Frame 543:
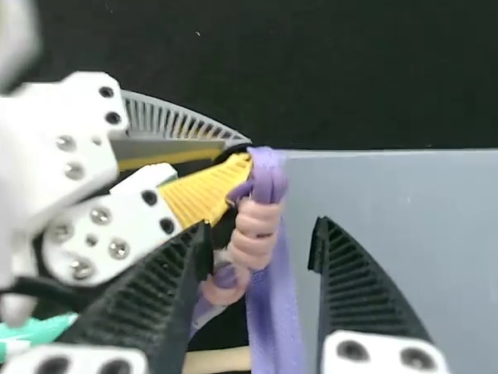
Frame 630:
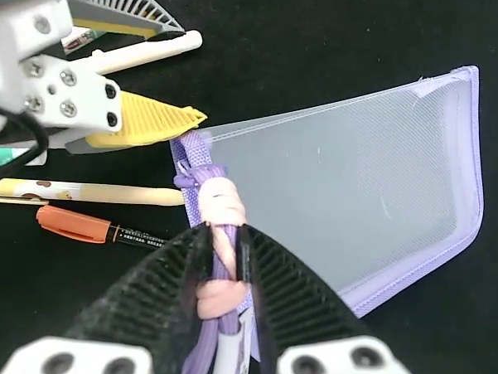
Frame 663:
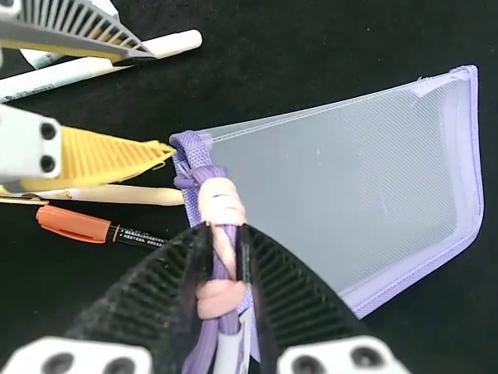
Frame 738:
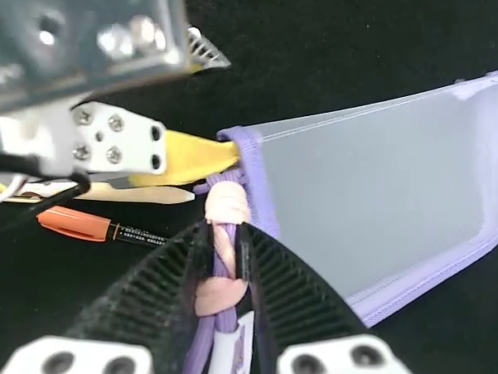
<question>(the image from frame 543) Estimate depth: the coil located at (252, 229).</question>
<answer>13.3 centimetres</answer>
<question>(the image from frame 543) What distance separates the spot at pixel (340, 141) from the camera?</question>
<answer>25.8 centimetres</answer>
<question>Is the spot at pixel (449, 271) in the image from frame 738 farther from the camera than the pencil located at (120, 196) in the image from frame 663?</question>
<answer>Yes</answer>
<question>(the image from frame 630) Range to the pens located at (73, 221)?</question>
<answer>22.0 centimetres</answer>
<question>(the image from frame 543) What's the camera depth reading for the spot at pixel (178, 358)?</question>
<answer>7.0 centimetres</answer>
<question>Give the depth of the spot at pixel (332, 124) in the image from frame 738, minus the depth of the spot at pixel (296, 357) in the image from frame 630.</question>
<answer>18.2 centimetres</answer>
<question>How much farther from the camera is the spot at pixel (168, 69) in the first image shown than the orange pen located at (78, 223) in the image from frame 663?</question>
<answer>6.0 centimetres</answer>
